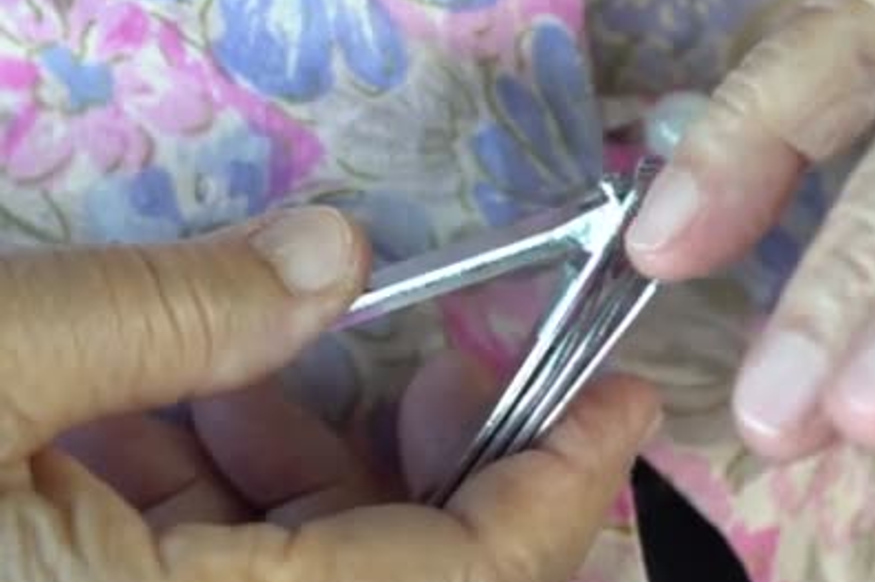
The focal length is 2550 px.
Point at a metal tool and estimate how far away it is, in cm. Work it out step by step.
Position in the image: (563, 321)
Edge pixels: (421, 499), (661, 162)
Size in the image = sqrt((661 - 421)^2 + (499 - 162)^2) = 414 px
Actual size ≈ 5.6 cm
Depth = focal length * actual size / size in the image = 2550 * 5.6 / 414 = 34.5 cm
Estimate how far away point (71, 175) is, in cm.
36.2
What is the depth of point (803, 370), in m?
0.30
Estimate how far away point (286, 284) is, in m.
0.32
